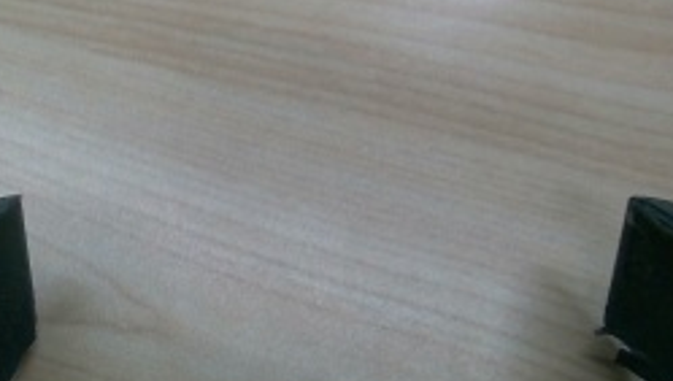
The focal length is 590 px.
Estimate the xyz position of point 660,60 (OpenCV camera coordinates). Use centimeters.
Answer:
(7.5, -3.0, 14.5)

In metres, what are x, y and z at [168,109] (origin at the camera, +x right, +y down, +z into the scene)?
(-0.037, -0.018, 0.127)

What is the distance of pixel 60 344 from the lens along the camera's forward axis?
0.102m

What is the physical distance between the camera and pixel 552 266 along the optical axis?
11.9cm

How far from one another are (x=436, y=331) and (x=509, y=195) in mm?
33

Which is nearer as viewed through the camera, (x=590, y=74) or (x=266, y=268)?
(x=266, y=268)

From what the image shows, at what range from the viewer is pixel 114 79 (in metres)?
0.129

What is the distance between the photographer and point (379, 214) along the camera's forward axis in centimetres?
12.0

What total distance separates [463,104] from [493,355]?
55 millimetres

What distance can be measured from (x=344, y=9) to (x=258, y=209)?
5.7cm

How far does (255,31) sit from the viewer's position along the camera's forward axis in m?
0.139

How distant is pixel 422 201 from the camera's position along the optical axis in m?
0.122

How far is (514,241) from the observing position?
120mm

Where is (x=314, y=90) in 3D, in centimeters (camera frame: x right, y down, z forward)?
(-0.5, -2.3, 13.2)

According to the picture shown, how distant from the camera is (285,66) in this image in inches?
5.30

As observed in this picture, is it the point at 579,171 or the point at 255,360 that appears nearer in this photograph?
the point at 255,360

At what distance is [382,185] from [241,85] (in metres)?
0.039

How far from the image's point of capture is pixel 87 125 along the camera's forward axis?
0.123 meters

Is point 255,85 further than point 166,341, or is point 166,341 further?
point 255,85

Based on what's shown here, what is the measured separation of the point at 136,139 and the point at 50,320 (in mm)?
41
